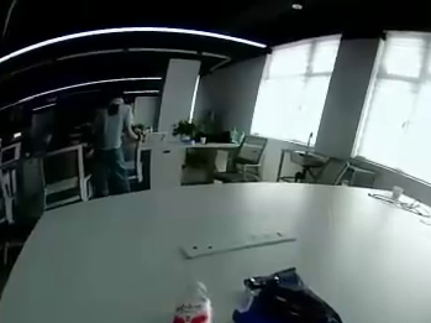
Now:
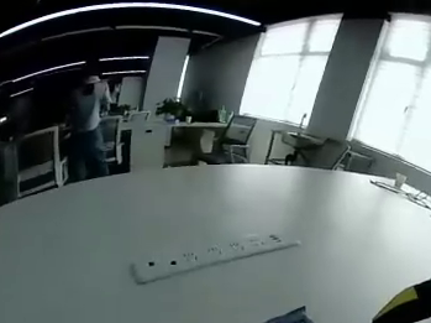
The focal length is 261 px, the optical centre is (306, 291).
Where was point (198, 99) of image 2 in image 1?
[210, 120]
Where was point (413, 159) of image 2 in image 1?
[412, 172]
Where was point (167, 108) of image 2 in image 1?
[182, 129]
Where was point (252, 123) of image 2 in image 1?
[263, 142]
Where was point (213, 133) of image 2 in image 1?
[226, 153]
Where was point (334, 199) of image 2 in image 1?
[336, 208]
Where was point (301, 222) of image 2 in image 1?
[301, 225]
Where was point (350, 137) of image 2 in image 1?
[354, 154]
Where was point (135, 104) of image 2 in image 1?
[149, 124]
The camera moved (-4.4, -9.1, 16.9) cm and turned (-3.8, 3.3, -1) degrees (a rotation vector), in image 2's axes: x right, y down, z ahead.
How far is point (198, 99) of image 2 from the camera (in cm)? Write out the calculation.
In image 1: (210, 120)
Lens distortion: too large to triangulate
Estimated depth ≈ 415.8 cm
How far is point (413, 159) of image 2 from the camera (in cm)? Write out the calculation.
In image 1: (412, 172)
Lens distortion: too large to triangulate
Estimated depth ≈ 213.9 cm
